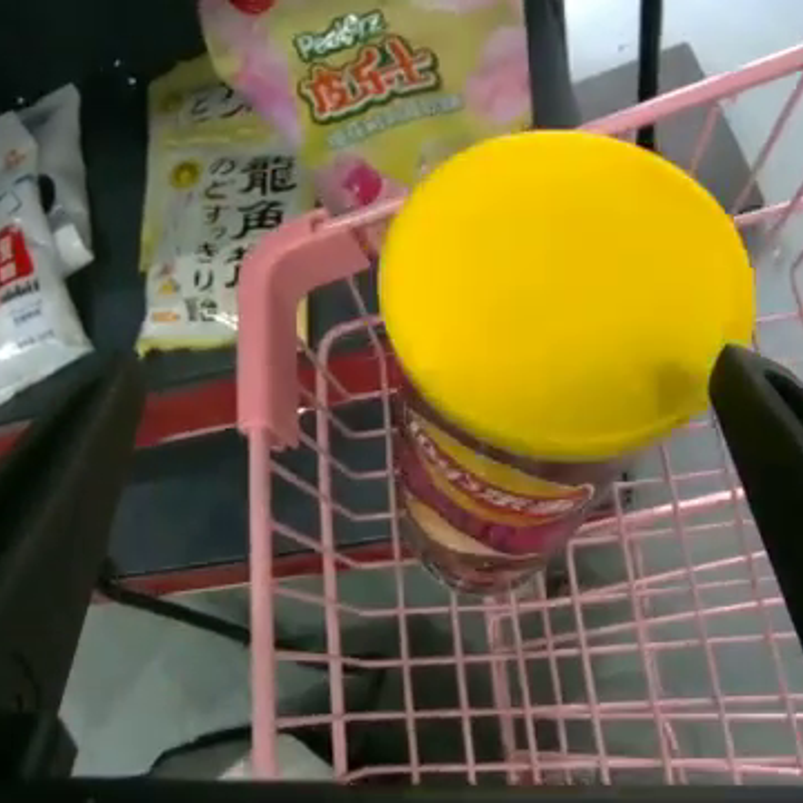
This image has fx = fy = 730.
* **the yellow lid breadth:** 6 centimeters
* **estimated depth of the yellow lid:** 12 centimeters
